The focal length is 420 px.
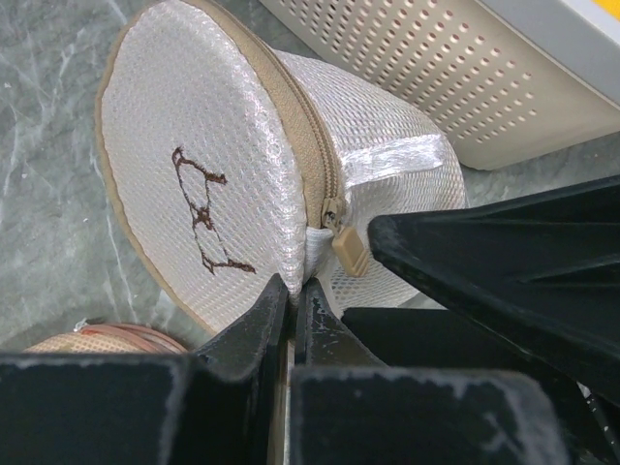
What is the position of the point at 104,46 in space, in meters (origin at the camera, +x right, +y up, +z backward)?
(-0.161, 0.145, -0.328)

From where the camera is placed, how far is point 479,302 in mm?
95

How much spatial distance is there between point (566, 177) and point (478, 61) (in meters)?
0.205

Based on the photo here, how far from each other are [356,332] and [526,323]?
0.056 metres

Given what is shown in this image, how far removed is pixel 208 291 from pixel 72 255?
0.191 m

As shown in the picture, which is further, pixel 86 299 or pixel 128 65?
pixel 86 299

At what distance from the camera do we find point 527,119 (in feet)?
0.809

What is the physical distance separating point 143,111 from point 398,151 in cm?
10.7

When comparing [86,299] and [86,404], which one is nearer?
[86,404]

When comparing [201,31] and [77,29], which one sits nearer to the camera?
[201,31]

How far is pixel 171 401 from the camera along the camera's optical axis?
32 mm

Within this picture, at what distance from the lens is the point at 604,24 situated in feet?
0.535

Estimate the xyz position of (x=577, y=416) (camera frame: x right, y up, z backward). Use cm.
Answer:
(7.8, -5.4, -11.9)

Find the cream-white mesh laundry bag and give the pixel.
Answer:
[199, 165]

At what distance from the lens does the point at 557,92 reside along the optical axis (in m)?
0.212

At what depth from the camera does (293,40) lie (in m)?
0.347

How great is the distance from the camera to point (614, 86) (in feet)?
0.586

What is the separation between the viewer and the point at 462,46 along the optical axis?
0.736 ft
